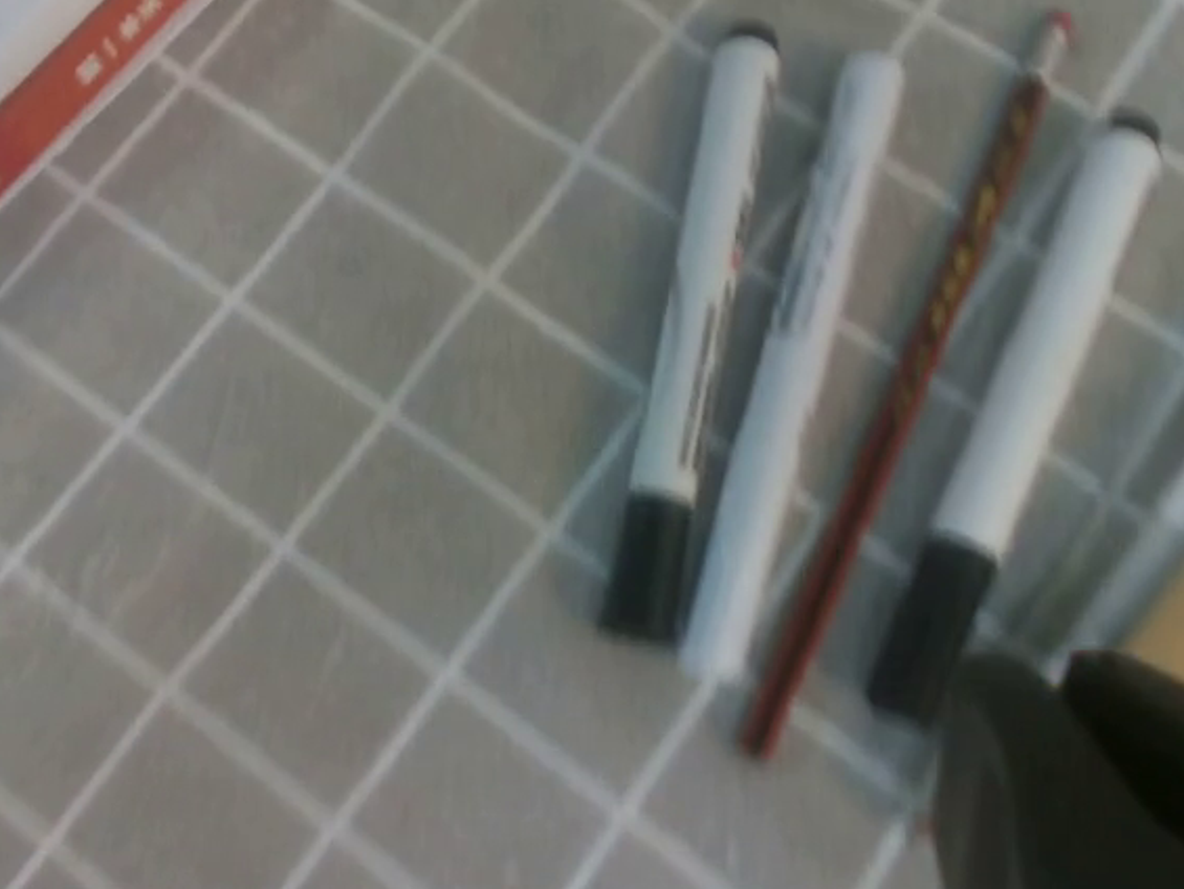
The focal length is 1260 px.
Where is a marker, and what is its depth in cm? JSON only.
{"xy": [644, 592], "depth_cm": 26.9}
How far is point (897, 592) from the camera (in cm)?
27.6
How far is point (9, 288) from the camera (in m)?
0.306
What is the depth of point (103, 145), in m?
0.315
